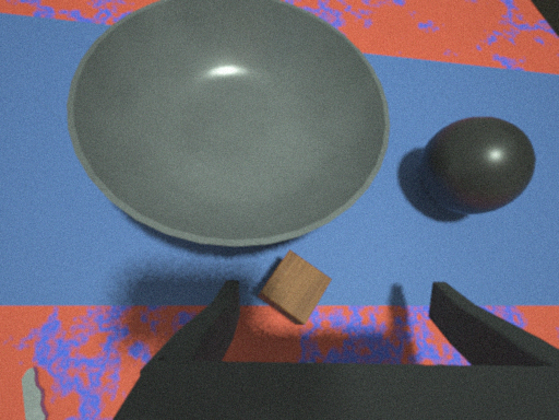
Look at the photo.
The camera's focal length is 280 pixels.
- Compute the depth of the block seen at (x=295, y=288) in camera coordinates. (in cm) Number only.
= 13.9
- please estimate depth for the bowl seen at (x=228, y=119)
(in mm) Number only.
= 198
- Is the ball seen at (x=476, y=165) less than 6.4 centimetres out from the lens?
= No.
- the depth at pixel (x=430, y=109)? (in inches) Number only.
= 9.1
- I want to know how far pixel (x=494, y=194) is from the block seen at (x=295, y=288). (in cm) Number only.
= 11.9
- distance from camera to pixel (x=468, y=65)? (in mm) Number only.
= 258
